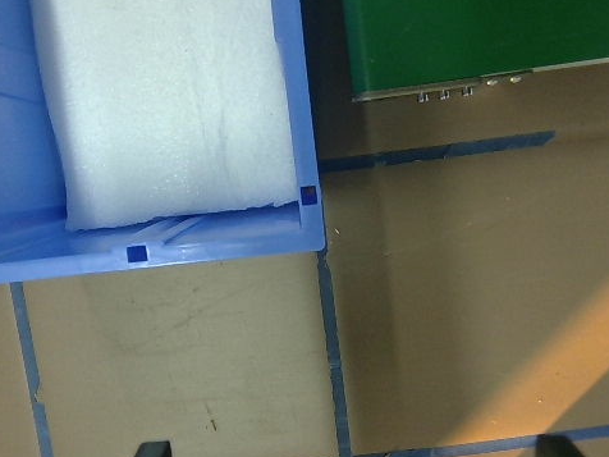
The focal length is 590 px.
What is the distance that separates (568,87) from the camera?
1.431ft

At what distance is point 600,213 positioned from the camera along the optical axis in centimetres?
44.7

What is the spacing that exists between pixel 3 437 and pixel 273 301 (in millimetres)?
241

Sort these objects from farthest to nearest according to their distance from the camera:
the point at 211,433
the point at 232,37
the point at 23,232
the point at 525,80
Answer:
the point at 211,433 → the point at 525,80 → the point at 232,37 → the point at 23,232

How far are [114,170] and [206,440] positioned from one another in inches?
8.72

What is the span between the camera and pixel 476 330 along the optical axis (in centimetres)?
45.7

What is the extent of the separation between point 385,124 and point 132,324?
0.801 feet

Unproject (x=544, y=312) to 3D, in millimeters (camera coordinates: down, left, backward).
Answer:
(65, -184, -456)

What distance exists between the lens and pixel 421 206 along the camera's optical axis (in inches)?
17.54

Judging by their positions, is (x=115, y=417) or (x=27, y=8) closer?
(x=27, y=8)

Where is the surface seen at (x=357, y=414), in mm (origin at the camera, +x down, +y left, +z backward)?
(146, -42, -464)

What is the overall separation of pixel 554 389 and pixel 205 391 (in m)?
0.273

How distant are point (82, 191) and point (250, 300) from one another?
0.144m

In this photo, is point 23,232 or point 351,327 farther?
point 351,327

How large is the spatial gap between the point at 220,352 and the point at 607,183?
0.319 metres

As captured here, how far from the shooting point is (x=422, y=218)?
0.446 meters

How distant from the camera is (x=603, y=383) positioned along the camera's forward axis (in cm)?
46.2

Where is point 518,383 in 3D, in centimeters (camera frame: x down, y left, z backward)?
(12.1, -16.7, -46.2)

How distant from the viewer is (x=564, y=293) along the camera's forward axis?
17.88 inches

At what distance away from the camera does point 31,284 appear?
17.76 inches

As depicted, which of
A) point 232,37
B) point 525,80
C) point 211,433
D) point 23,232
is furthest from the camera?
point 211,433

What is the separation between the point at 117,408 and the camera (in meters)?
0.462
